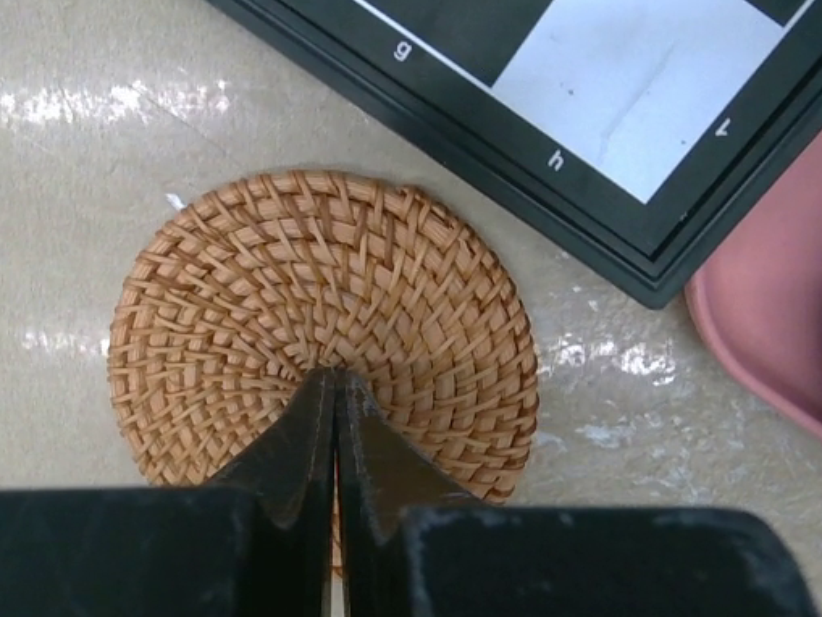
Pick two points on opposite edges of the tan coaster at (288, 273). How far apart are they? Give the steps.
True size ≈ 10.1 cm
Edge pixels: (114, 321), (531, 343)
Apparent size = √((531 - 114)² + (343 - 321)²) = 418 px
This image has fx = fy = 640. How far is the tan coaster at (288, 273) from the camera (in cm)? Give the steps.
Distance from the camera = focal length · true size / apparent size = 640 · 10.1 / 418 = 15.5 cm
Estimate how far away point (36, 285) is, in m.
0.17
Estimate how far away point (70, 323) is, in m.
0.17
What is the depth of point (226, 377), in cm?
15.6
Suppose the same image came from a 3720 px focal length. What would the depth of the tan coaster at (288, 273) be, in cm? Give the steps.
Distance from the camera = focal length · true size / apparent size = 3720 · 10.1 / 418 = 89.9 cm
